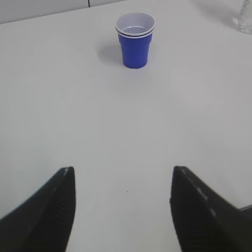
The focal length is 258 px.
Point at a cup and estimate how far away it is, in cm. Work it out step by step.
Location: (135, 39)
Edges: (126, 67), (137, 12)
Size in pixels = sqrt((137 - 126)**2 + (67 - 12)**2) = 56 px
Actual size ~ 10.5 cm
Depth = focal length * actual size / size in pixels = 258 * 10.5 / 56 = 48.4 cm
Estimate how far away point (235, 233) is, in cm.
7.0
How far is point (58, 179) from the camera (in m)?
0.10
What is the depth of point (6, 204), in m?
0.36
